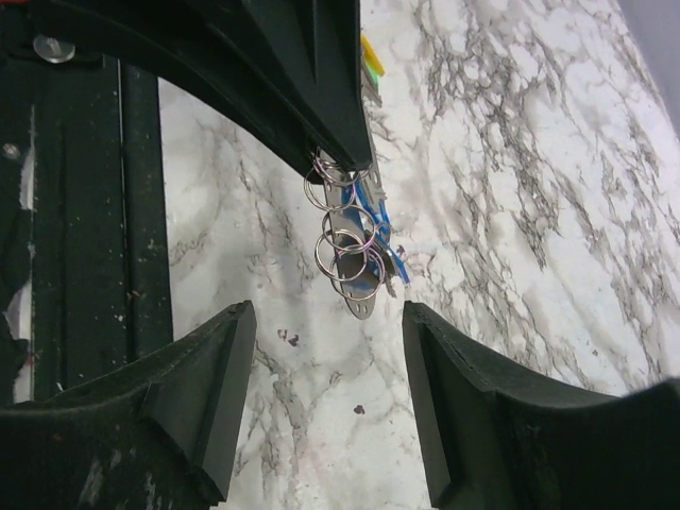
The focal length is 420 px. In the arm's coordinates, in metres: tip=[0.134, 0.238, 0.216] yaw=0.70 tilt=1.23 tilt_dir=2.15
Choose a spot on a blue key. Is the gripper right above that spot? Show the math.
Blue key: at (380, 234)
Where the gripper would land: (254, 363)
Gap right in the image ≈ 0.030 m
Gap up in the image ≈ 0.040 m
Image right, in the arm's axes = (cos(yaw), sin(yaw)) = (cos(0.70), sin(0.70)) = (0.765, 0.644)
Image up, in the arm's axes = (-sin(yaw), cos(yaw)) = (-0.644, 0.765)
Move = gap right × image right + gap up × image up = 0.030 × (0.765, 0.644) + 0.040 × (-0.644, 0.765) = (-0.003, 0.050) m
Goal = tip + move = (0.134, 0.238) + (-0.003, 0.050) = (0.131, 0.288) m
Distance to move = √((-0.003)² + 0.050²) = 0.050 m
Lined up (within 0.02 m)? 0.050 ≥ 0.02, so no
